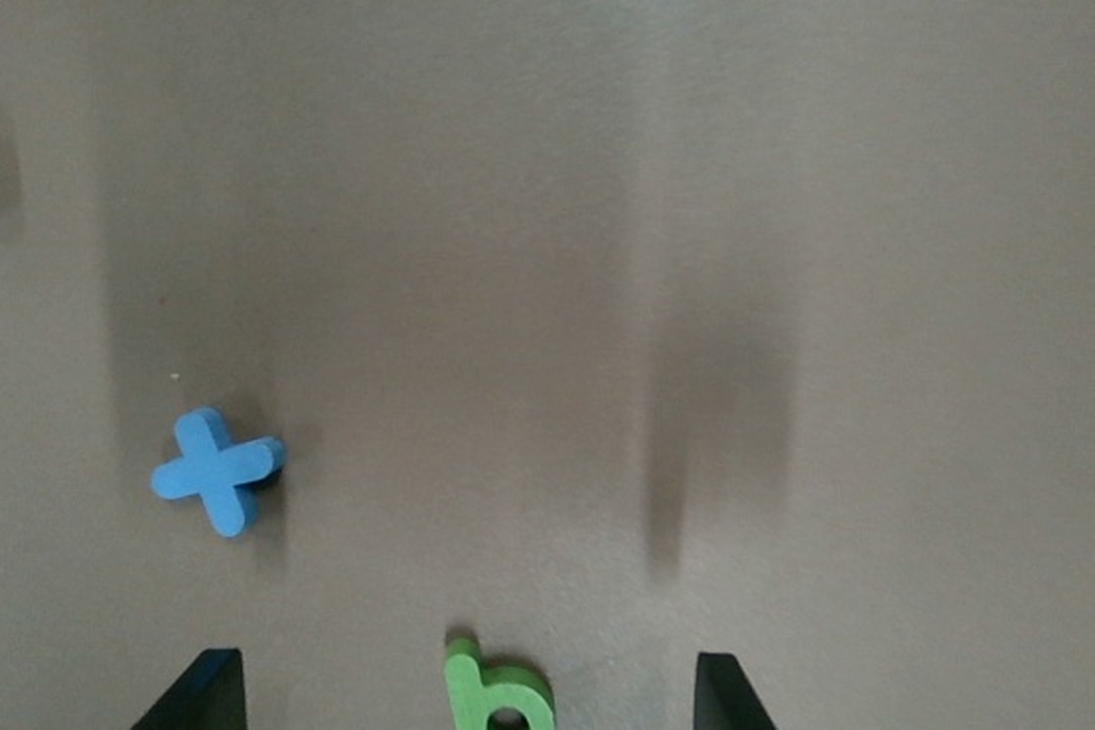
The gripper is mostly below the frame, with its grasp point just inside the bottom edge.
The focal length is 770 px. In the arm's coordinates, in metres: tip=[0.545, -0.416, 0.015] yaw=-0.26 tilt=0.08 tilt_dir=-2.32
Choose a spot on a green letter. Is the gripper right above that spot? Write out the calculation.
Green letter: pixel (482, 691)
Going straight down, the gripper lands at: (476, 662)
Gap right in the picture ≈ 0.002 m
Gap up in the picture ≈ -0.008 m
Picture right, in the arm's axes = (cos(yaw), sin(yaw)) = (cos(-0.26), sin(-0.26)) = (0.966, -0.257)
Picture up, in the arm's axes = (-sin(yaw), cos(yaw)) = (0.257, 0.966)
Move = gap right × picture right + gap up × picture up = 0.002 × (0.966, -0.257) + (-0.008) × (0.257, 0.966) = (0.000, -0.008) m
Goal = tip + move = (0.545, -0.416) + (0.000, -0.008) = (0.545, -0.424) m
Distance to move = √(0.000² + (-0.008)²) = 0.008 m
Lined up (within 0.02 m)? 0.008 < 0.02, so yes
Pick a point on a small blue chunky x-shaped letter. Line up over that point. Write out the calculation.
Small blue chunky x-shaped letter: pixel (216, 468)
Going straight down, the gripper lands at: (476, 662)
Gap right in the picture ≈ -0.058 m
Gap up in the picture ≈ 0.048 m
Picture right, in the arm's axes = (cos(yaw), sin(yaw)) = (cos(-0.26), sin(-0.26)) = (0.966, -0.257)
Picture up, in the arm's axes = (-sin(yaw), cos(yaw)) = (0.257, 0.966)
Move = gap right × picture right + gap up × picture up = -0.058 × (0.966, -0.257) + 0.048 × (0.257, 0.966) = (-0.044, 0.061) m
Goal = tip + move = (0.545, -0.416) + (-0.044, 0.061) = (0.501, -0.355) m
Distance to move = √((-0.044)² + 0.061²) = 0.075 m
Lined up to begin with (within 0.02 m)? 0.075 ≥ 0.02, so no
